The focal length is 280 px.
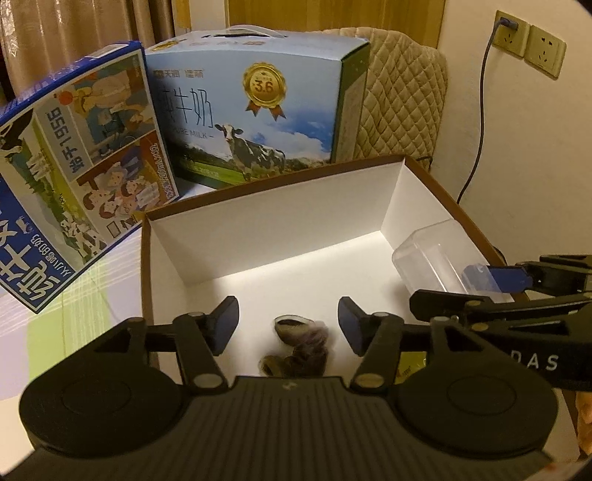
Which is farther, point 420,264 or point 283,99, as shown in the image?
point 283,99

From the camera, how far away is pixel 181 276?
26.0cm

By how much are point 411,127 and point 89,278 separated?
65.9 centimetres

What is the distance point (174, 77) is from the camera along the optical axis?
0.858ft

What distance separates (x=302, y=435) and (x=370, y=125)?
520 mm

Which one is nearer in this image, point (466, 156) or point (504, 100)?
point (504, 100)

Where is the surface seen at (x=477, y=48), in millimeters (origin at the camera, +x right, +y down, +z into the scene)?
(417, -412, 397)

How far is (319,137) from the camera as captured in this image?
0.816 feet

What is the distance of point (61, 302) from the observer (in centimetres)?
25.5

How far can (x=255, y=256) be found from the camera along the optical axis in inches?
11.07

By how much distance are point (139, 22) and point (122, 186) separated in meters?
0.921

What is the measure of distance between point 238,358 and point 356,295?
0.135 metres

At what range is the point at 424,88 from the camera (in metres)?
0.485

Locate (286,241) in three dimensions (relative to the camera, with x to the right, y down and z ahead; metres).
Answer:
(-0.003, 0.007, 0.279)

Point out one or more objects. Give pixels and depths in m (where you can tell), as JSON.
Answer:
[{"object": "cow", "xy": [248, 154], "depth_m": 0.305}, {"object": "white-lined cardboard box", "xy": [258, 218], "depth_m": 0.242}, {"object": "clear container", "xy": [425, 255]}]

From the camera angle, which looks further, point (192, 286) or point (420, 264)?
point (192, 286)

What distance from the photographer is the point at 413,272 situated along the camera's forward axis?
0.162 meters

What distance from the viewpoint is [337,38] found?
0.793 ft
